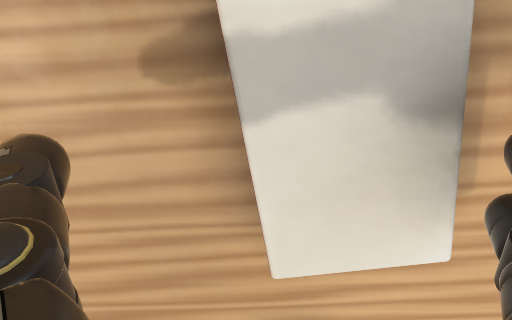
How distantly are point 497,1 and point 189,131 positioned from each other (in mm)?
157

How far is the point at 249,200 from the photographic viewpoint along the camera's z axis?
24.9 centimetres

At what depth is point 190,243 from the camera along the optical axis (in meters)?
0.267

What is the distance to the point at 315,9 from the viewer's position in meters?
0.151

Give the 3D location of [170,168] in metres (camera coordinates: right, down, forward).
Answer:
(-0.048, 0.005, 0.239)

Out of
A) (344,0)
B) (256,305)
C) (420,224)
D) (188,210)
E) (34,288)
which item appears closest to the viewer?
(34,288)

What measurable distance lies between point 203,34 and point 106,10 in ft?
0.148

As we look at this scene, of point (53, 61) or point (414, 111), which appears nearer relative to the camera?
point (414, 111)

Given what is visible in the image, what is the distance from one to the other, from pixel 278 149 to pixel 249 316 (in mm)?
167

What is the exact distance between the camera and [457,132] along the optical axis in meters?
0.174

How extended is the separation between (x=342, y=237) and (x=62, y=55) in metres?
0.160

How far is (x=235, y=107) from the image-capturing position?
21.9 cm

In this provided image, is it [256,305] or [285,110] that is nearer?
[285,110]

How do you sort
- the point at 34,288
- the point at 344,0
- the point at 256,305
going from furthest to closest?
the point at 256,305, the point at 344,0, the point at 34,288

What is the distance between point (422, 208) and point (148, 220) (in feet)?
0.508

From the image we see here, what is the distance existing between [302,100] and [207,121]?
70 mm

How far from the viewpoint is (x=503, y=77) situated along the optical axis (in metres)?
0.209

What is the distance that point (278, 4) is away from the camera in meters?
0.150

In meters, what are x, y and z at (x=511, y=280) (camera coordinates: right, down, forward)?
(0.080, 0.038, 0.135)

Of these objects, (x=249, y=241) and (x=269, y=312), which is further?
(x=269, y=312)

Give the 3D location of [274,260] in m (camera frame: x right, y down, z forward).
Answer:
(0.009, 0.050, 0.212)

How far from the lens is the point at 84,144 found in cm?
23.2

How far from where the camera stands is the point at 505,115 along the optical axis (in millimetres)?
219
